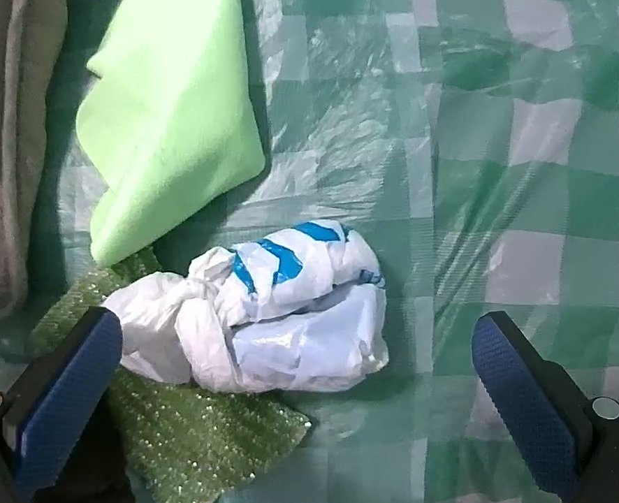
Input: Distance between the spot at pixel (243, 332) and the spot at pixel (138, 333) please
In centimetres, please.
Output: 3.2 cm
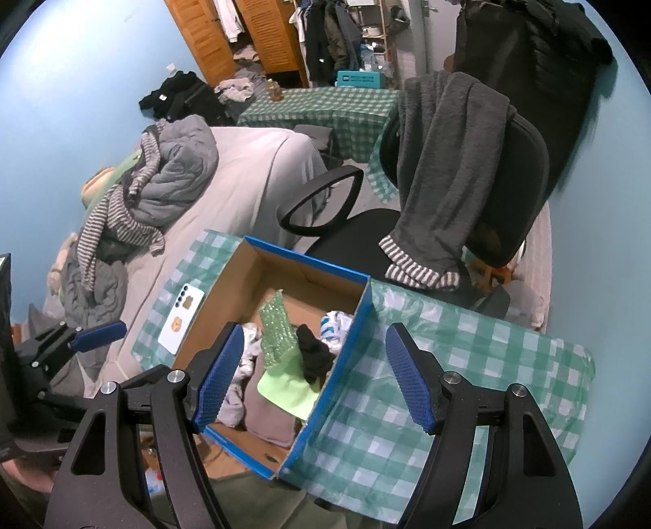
Input: Distance between the spot at pixel (351, 411) and the spot at pixel (396, 133) please
In centimetres, please.
Output: 61.7 cm
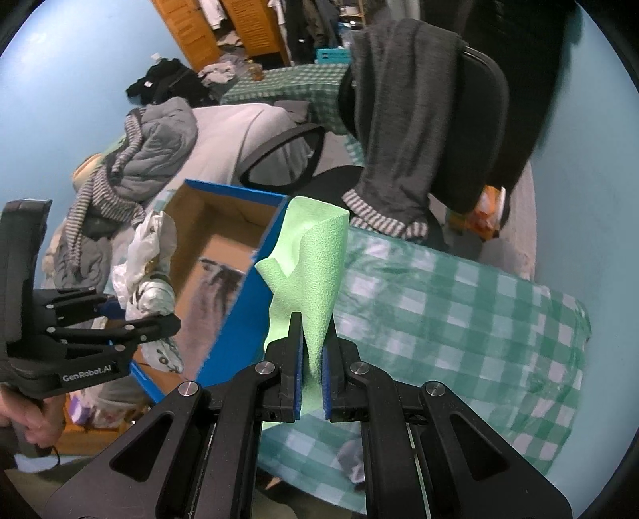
Input: Distance between the spot at pixel (350, 254) and the spot at pixel (116, 368) please
In centimetres, please.
Output: 31.4 cm
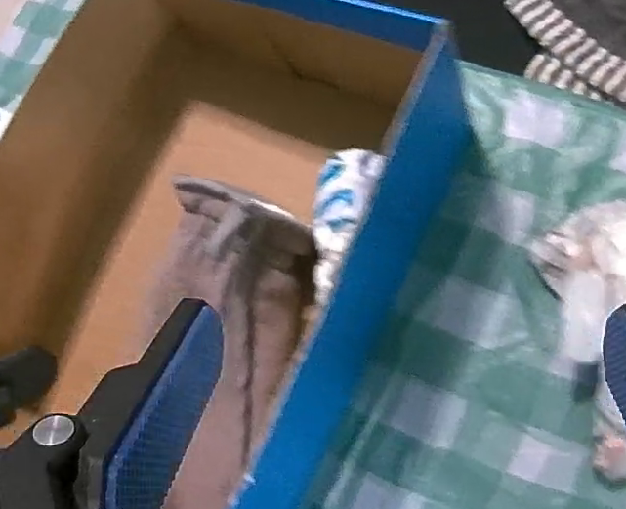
Input: Distance between the spot at pixel (521, 13) and the spot at pixel (622, 328) please
In centimetres, please.
Output: 56.6 cm
